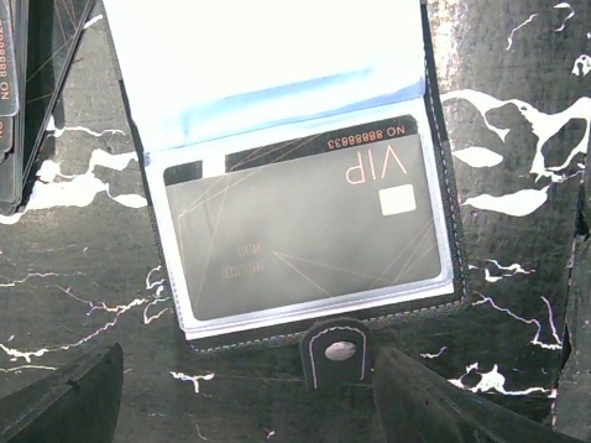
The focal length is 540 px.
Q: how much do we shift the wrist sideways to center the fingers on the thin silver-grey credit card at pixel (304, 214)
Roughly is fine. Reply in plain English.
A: Measured sideways from the fingers, the position of the thin silver-grey credit card at pixel (304, 214) is 0.02 metres right.
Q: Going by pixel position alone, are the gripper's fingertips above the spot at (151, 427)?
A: Yes.
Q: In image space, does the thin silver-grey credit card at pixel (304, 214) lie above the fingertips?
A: Yes.
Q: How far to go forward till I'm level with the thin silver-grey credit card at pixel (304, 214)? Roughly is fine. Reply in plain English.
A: The fingertips would draw even with the thin silver-grey credit card at pixel (304, 214) after a forward move of 0.05 metres.
